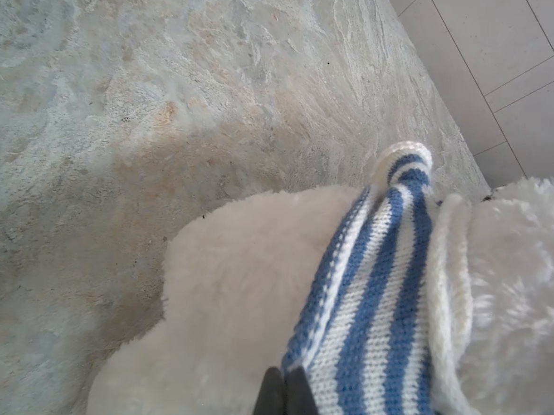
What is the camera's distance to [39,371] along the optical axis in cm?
21.4

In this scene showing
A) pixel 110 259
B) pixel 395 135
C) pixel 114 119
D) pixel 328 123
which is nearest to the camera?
pixel 110 259

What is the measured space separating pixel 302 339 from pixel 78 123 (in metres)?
0.268

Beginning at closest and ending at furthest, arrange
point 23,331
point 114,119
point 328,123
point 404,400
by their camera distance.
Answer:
point 404,400 < point 23,331 < point 114,119 < point 328,123

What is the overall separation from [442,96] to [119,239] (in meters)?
0.703

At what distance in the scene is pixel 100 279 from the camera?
245 millimetres

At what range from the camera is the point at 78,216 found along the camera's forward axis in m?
0.249

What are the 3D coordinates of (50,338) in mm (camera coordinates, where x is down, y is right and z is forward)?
(83, -154, 221)

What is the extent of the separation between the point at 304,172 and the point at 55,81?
0.253 metres

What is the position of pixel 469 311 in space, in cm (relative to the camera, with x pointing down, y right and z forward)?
(2.5, 4.9, 7.9)

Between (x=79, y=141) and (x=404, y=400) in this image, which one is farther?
(x=79, y=141)

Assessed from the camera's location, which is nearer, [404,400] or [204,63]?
[404,400]

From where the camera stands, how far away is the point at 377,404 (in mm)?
82

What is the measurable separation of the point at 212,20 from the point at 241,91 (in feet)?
0.292

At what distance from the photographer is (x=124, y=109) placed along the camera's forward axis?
0.290m

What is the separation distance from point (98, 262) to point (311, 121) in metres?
0.287

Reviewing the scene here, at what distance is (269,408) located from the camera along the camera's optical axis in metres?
0.075

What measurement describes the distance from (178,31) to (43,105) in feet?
0.513

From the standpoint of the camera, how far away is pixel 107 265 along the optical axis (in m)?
0.250

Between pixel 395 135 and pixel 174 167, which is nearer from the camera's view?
pixel 174 167

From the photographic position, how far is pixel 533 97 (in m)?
0.583

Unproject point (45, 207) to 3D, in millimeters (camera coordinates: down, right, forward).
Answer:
(0, -172, 240)

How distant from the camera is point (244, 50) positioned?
0.387 meters
